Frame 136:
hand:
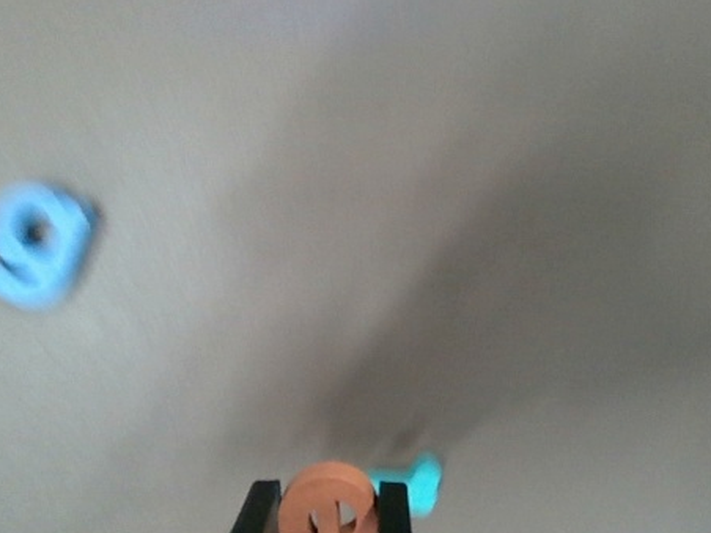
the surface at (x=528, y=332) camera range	19.6 cm
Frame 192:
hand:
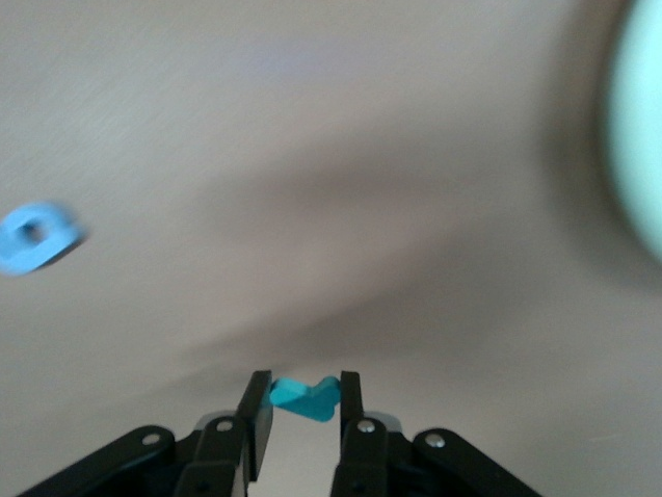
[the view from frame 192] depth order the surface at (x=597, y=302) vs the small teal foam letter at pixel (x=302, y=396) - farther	the surface at (x=597, y=302)
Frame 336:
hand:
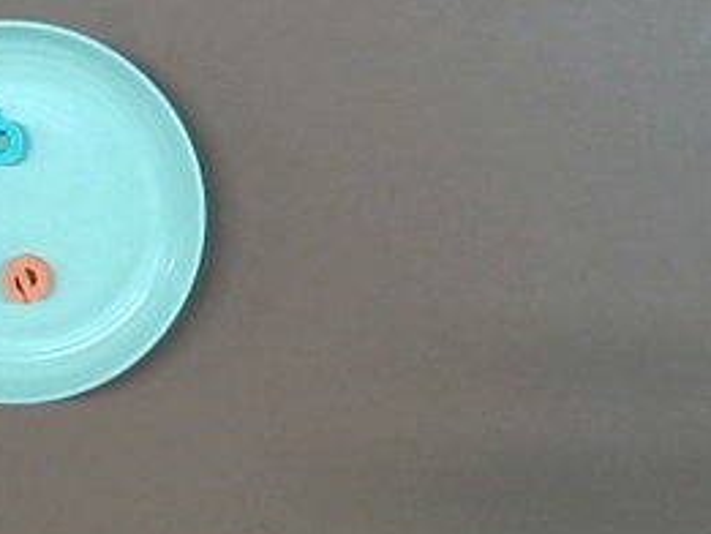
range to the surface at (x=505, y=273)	58.7 cm
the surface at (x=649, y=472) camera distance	61.8 cm
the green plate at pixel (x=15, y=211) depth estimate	53.5 cm
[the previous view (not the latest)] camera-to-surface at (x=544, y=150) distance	19.5 cm
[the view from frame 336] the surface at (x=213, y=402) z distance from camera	57.5 cm
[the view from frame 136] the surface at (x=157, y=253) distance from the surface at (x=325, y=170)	5.7 cm
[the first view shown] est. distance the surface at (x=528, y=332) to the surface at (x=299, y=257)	7.8 cm
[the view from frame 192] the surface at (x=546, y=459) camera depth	23.9 cm
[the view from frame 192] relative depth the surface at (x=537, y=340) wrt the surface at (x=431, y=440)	11.2 cm
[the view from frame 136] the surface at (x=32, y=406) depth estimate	19.0 cm
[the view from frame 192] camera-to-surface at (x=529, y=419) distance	23.2 cm
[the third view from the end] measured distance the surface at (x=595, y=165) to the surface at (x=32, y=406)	19.2 cm
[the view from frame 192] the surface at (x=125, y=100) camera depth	17.2 cm
